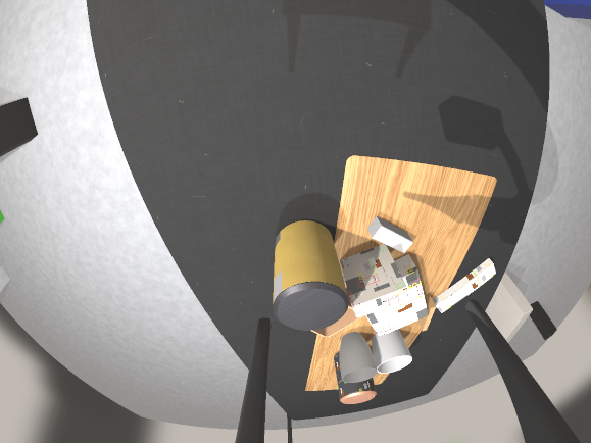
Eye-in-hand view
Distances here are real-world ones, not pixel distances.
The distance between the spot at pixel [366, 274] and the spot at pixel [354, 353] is 0.188 meters.
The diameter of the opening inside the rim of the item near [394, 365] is 0.069 meters.
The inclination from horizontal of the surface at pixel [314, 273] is 90°.
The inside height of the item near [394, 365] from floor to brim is 0.066 meters.
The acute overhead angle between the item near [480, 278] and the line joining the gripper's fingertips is 43°.
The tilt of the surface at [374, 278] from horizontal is 90°.
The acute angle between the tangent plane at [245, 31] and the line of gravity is 90°.
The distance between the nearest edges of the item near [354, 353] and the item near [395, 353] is 0.008 meters.
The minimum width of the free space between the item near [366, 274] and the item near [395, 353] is 0.190 meters.
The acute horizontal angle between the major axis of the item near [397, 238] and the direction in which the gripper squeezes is 29°.
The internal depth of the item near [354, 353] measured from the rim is 0.077 meters.
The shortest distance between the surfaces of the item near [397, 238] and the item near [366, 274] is 0.008 meters.
